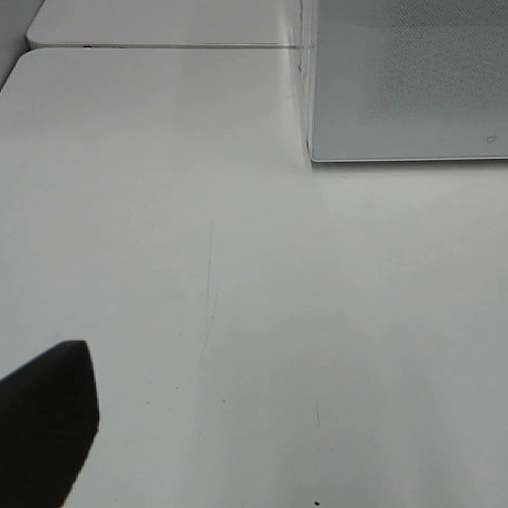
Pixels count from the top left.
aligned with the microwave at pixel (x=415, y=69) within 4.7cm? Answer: nope
